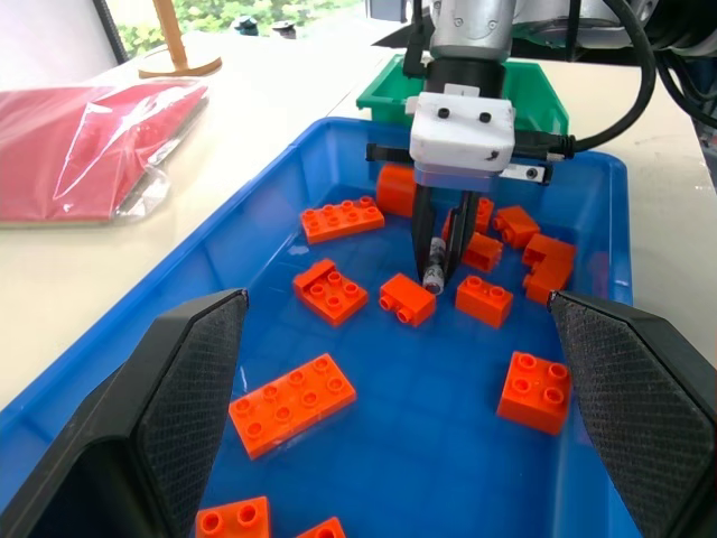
Of point (x=329, y=290) and point (x=512, y=121), which one is farther from the camera?
Answer: Point (x=329, y=290) is more distant.
Which one's further back, point (x=388, y=460) or point (x=34, y=209)?
Answer: That's point (x=34, y=209).
What's the distance to point (x=304, y=269) from the camera position?
Answer: Estimated at 30.6 cm.
What's the camera depth reading for point (x=380, y=370)?
Answer: The camera is 24.4 cm from point (x=380, y=370).
